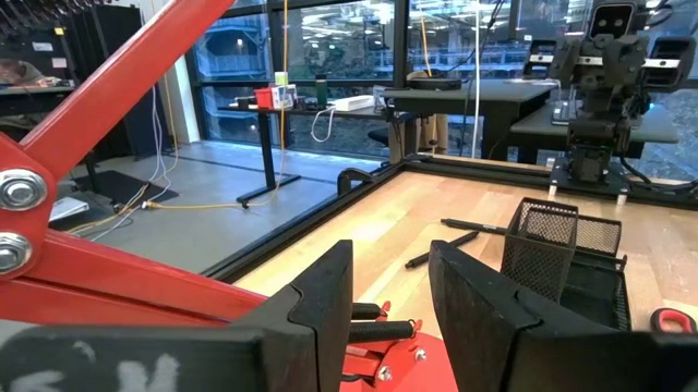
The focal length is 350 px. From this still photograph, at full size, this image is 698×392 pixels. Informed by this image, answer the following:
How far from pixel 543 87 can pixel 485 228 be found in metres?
0.849

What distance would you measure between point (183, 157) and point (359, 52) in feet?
7.766

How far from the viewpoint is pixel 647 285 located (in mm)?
399

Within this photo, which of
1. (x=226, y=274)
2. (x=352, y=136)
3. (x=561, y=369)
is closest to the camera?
(x=561, y=369)

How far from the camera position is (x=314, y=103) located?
2.386 metres

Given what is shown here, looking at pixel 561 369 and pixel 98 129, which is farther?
pixel 98 129

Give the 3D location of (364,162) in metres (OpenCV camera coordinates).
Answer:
(0.123, -0.350, 3.419)

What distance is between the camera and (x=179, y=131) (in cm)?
427.6

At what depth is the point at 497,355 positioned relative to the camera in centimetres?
6.4

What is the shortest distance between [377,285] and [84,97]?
1.153 ft

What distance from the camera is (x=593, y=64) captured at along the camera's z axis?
0.491 m

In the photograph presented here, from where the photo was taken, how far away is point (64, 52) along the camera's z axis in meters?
3.113

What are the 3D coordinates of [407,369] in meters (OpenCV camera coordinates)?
(0.035, 0.107, 0.219)

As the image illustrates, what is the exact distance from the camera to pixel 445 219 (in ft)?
1.846

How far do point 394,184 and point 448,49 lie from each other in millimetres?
2894

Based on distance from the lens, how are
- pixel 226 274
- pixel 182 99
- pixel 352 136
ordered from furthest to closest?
pixel 182 99 → pixel 352 136 → pixel 226 274

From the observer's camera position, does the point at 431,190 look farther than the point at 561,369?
Yes

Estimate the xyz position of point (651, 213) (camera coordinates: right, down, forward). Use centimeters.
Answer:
(49.4, 2.5, 57.5)

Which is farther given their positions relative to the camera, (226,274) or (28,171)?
(226,274)

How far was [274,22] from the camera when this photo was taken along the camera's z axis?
11.911ft

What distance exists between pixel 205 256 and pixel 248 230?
37.7 centimetres

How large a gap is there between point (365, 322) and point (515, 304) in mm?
131

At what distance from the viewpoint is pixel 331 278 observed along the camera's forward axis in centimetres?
7.8
